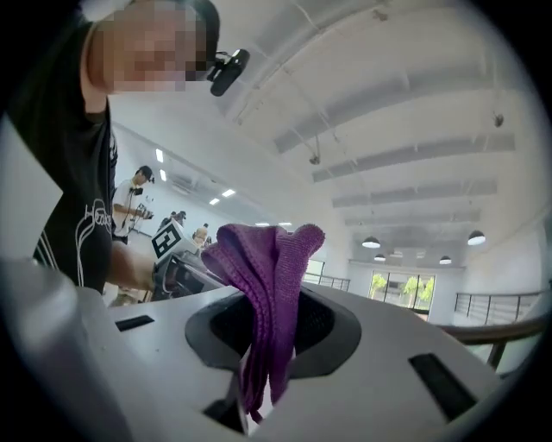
Query: Measured from the camera, is the spot at (224, 164) farther than the cloth at (267, 285)? Yes or no?
Result: yes
Query: How far from the camera would you say the spot at (372, 232) is?
Result: 17.3 feet
Query: Relative to the spot at (166, 250), how far back does the spot at (276, 176) sit?
Result: 9.9 feet
Query: Is it the case that the spot at (368, 217) is closer to the camera than the spot at (381, 167)? Yes or no?
Result: no
